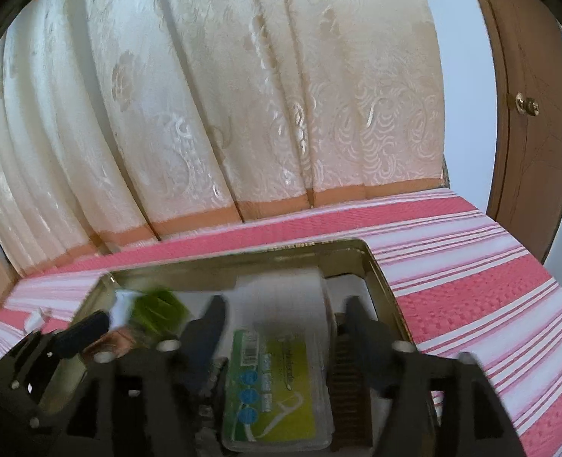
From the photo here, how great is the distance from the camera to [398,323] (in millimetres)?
118

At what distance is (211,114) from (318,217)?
209mm

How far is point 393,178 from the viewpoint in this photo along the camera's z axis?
341 millimetres

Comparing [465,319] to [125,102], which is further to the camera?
[125,102]

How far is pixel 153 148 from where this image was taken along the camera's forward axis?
0.921 ft

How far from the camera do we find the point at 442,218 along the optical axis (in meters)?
0.276

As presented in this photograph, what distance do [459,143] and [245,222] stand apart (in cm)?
45.9

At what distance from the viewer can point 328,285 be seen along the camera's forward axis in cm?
20.6

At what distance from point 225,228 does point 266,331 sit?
0.247 m

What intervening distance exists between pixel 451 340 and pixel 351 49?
1.084 feet

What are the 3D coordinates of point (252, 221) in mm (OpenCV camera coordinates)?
(-44, -10, 357)

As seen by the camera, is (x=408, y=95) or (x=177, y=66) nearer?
(x=177, y=66)

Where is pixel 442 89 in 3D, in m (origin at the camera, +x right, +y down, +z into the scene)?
(0.240, -0.214, 0.240)

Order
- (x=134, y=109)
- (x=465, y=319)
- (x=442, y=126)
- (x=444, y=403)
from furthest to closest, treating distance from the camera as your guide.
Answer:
(x=442, y=126) → (x=134, y=109) → (x=465, y=319) → (x=444, y=403)

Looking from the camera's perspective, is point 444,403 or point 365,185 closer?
point 444,403

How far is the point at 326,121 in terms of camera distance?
0.273m

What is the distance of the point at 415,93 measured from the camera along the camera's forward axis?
252 millimetres

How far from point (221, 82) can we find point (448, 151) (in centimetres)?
42.6

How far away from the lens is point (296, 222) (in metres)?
0.332

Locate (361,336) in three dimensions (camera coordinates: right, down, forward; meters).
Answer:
(0.033, 0.044, 0.084)

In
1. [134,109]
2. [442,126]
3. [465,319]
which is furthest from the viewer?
[442,126]

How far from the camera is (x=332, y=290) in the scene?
0.656 feet

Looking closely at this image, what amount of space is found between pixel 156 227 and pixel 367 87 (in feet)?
1.266
